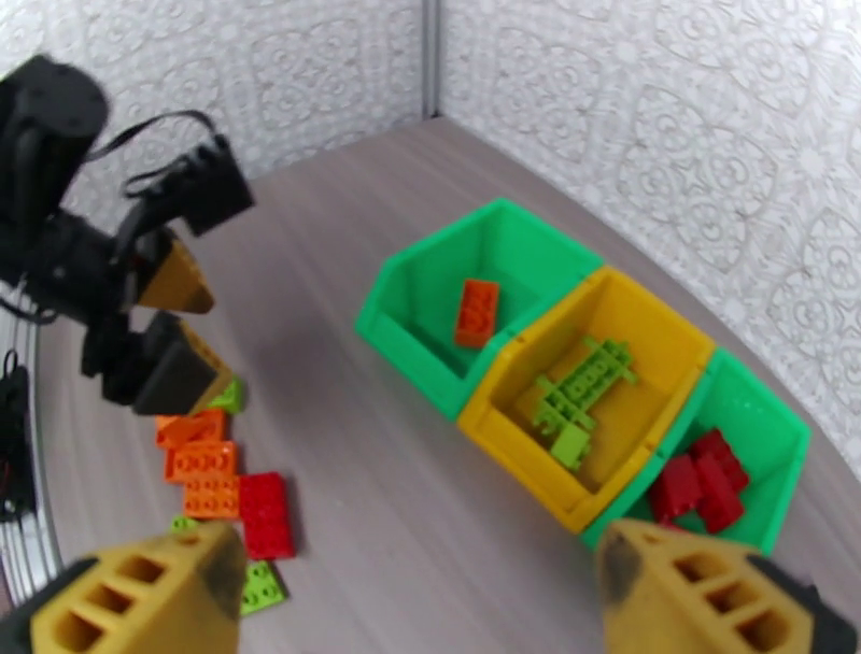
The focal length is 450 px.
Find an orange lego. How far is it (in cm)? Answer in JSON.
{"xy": [476, 312], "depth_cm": 39.5}
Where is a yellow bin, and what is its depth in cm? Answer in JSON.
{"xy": [647, 322], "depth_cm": 34.4}
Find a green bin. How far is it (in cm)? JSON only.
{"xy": [770, 424], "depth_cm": 27.5}
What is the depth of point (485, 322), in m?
0.395
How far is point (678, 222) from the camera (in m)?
0.458
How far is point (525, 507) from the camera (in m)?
0.308
